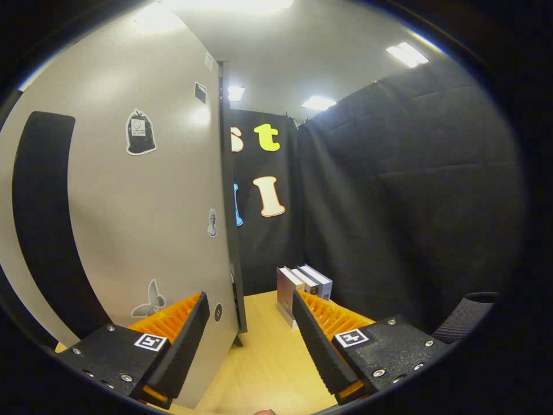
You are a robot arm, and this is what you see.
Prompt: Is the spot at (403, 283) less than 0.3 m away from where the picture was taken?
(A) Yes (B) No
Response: (B)

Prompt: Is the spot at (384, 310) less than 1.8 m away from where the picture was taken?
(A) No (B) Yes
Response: (B)

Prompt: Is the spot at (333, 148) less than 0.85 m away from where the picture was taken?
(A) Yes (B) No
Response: (B)

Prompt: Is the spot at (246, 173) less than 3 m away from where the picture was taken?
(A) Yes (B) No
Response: (A)

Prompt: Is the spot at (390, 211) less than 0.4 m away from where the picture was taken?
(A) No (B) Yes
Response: (A)

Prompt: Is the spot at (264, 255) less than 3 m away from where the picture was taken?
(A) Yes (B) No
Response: (A)

